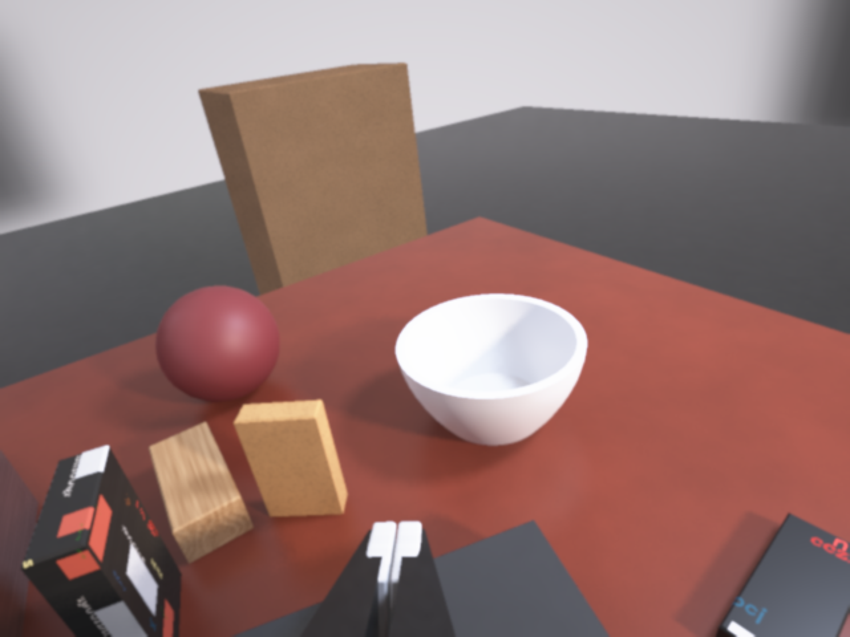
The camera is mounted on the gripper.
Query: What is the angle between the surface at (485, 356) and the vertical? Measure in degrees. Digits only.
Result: 30
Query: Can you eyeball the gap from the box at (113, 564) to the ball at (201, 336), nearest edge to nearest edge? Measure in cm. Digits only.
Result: 9
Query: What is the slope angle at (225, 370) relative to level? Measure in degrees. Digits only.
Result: 89
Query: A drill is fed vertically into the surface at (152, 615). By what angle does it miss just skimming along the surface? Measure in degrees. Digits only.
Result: 0
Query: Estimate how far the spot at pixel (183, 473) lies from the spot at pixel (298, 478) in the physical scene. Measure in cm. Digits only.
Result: 6
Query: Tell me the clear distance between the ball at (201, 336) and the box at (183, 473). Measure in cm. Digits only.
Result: 2
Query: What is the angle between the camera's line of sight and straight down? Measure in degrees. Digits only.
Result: 60
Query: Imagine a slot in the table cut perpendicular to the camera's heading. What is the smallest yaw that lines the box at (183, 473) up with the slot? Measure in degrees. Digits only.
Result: 56
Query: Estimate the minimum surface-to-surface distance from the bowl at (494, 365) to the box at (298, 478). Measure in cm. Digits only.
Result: 4
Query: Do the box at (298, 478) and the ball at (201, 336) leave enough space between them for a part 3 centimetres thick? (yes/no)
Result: Yes.
